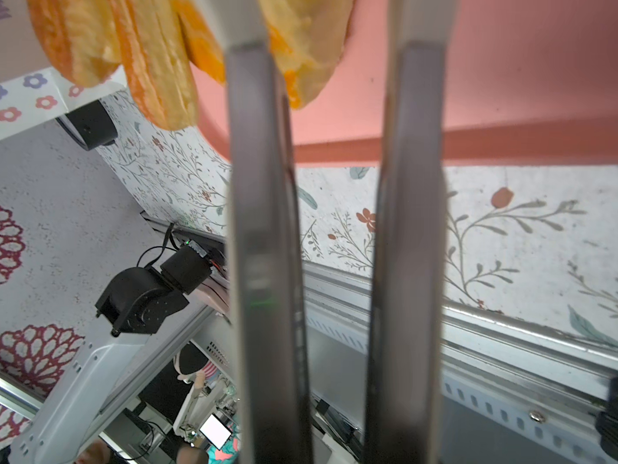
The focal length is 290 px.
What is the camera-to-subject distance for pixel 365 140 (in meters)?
0.14

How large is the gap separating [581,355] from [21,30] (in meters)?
0.36

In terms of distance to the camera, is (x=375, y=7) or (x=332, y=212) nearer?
(x=375, y=7)

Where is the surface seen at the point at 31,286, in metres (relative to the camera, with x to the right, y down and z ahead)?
(-0.540, 0.099, 0.634)

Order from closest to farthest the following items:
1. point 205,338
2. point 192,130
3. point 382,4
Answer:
1. point 382,4
2. point 192,130
3. point 205,338

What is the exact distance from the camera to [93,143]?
0.41 m

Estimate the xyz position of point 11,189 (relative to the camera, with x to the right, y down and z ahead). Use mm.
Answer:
(-550, -76, 600)

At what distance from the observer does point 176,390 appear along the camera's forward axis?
117.3 cm

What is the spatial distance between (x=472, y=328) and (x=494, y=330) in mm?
15

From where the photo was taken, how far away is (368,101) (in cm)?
12.7

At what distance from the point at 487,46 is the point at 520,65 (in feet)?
0.04

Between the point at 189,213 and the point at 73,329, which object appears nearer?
the point at 189,213

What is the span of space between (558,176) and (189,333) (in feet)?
2.93

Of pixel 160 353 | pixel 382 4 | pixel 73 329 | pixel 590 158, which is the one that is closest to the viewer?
pixel 590 158

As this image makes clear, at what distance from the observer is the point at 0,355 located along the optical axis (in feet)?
2.03

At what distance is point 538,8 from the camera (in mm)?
72

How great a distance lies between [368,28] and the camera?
10.8 cm

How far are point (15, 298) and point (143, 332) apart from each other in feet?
1.21

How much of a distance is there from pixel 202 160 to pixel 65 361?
25.53 inches

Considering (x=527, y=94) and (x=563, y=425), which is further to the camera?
(x=563, y=425)

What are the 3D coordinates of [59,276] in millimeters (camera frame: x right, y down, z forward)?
(-510, 85, 660)

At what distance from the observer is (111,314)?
0.44m

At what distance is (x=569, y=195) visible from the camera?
3.83 inches
